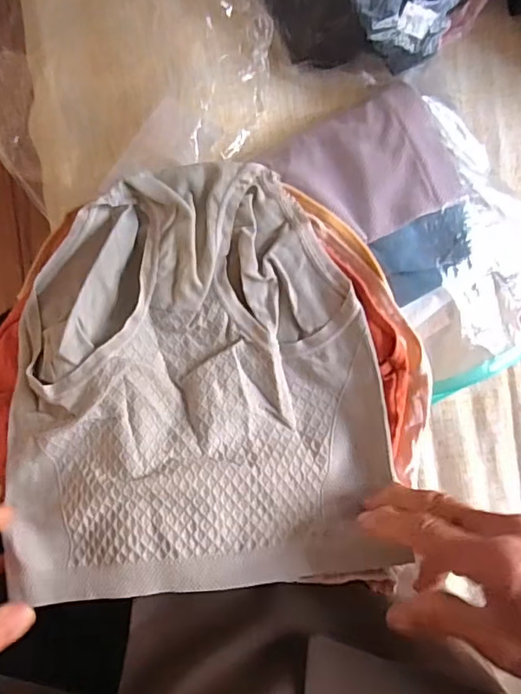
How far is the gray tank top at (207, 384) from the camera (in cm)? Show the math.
Edges: (207, 163), (207, 592)
Actual span ≈ 29.0 cm
Apparent span = 592 − 163 = 429 px
Focal length ≈ 550 px
Distance from the camera = focal length × actual span / apparent span = 550 × 29.0 / 429 = 37.2 cm
